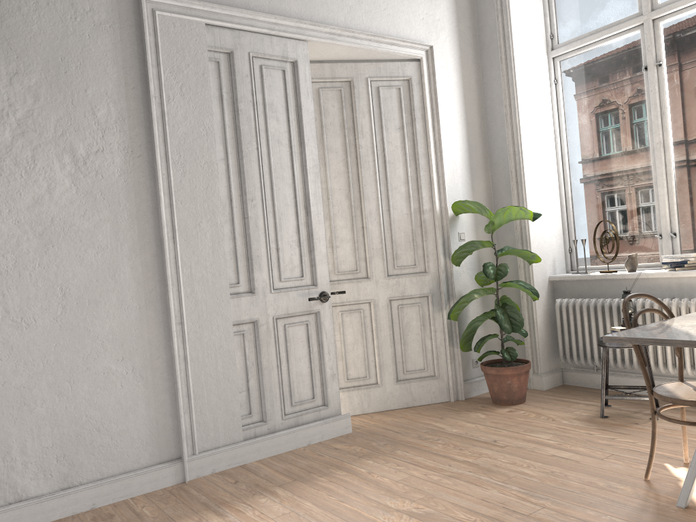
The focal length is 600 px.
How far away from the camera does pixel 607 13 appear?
16.0ft

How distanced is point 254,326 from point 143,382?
79 cm

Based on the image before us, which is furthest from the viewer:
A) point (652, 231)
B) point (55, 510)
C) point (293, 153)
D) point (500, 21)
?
point (500, 21)

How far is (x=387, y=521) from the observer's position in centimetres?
280

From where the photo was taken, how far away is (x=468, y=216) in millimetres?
5161

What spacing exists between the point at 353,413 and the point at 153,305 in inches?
76.3

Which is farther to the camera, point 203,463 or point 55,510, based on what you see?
point 203,463

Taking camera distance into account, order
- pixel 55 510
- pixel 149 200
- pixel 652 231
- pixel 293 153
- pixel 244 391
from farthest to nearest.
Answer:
pixel 652 231 → pixel 293 153 → pixel 244 391 → pixel 149 200 → pixel 55 510

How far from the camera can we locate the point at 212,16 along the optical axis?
386 centimetres

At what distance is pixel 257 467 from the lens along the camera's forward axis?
3730mm

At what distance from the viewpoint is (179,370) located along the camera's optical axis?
11.8 feet

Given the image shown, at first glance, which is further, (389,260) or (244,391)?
(389,260)

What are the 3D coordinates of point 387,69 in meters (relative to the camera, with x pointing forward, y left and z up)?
(4.87, -0.32, 1.59)

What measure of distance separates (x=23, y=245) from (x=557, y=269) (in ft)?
13.4

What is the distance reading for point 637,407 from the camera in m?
4.30

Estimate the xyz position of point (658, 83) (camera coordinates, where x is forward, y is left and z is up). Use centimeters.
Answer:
(458, -236, 138)

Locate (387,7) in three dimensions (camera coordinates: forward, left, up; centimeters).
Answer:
(473, -31, 203)

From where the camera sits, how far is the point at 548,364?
201 inches

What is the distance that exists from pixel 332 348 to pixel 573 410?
1.81 m

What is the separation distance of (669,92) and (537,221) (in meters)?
1.36

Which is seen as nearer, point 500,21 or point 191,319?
point 191,319

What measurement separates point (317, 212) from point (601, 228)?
8.13 feet

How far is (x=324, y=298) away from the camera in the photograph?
4194mm
